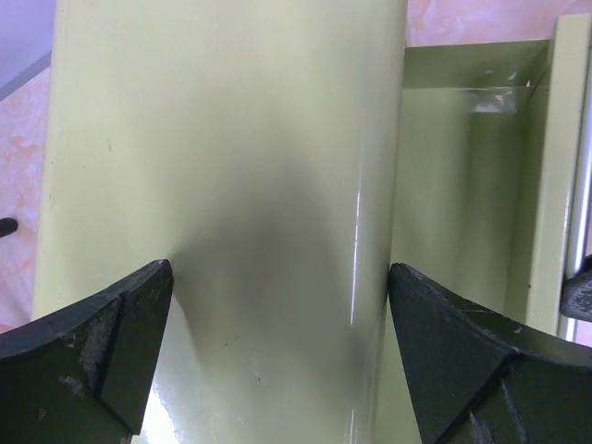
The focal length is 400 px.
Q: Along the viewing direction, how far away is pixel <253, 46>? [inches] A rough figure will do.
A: about 6 inches
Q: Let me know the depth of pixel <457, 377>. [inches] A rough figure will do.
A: about 4 inches
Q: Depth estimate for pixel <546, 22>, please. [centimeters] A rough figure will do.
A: about 28 centimeters
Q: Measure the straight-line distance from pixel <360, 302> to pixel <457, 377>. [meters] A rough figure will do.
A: about 0.05 meters
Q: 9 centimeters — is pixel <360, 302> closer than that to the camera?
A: nope
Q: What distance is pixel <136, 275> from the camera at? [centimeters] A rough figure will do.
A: about 12 centimeters
